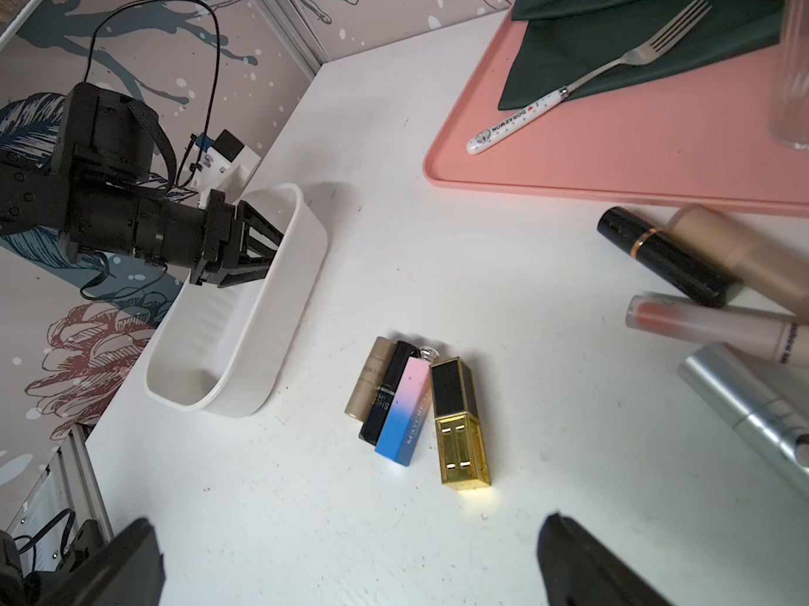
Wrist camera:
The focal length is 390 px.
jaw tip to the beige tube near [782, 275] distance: 241 mm.
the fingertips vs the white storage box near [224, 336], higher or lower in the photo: Lower.
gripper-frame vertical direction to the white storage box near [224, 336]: Down.
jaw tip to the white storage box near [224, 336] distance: 427 mm.
